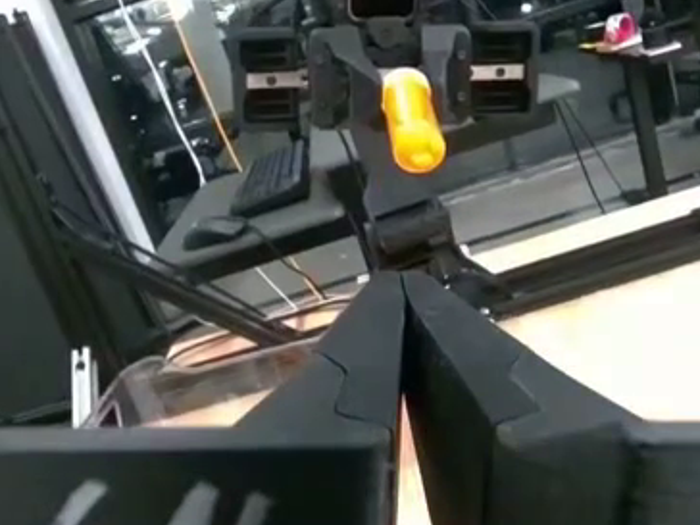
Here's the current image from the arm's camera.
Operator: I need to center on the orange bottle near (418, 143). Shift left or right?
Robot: Hmm, right.
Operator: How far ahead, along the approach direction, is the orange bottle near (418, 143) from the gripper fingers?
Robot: Looks like 0.200 meters.
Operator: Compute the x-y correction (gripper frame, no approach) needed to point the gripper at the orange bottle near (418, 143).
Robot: Shift 0.024 meters right and 0.032 meters down.
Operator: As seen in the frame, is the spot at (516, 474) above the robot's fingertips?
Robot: No.
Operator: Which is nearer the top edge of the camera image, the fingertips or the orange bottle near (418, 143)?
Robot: The orange bottle near (418, 143) is closer to the top edge than the fingertips.
